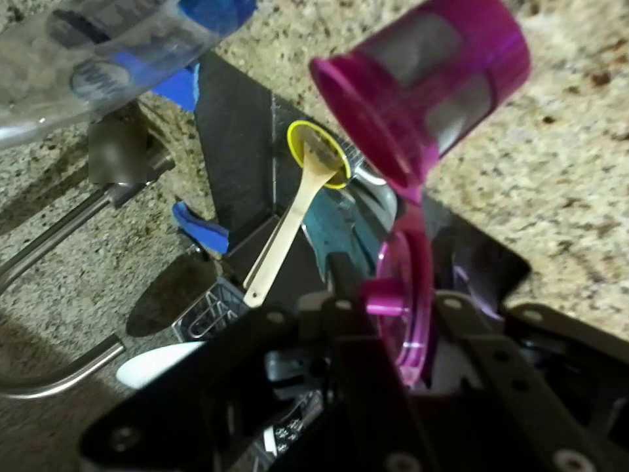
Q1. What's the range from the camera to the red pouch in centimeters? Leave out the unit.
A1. not in this picture

Q2. Find the wooden spoon. Give the pixel, then the depth in centimeters.
A2. (282, 236), 61.9 cm

Q3. closest to cam between the point at (525, 182) and the point at (466, 311)?
A3. point at (466, 311)

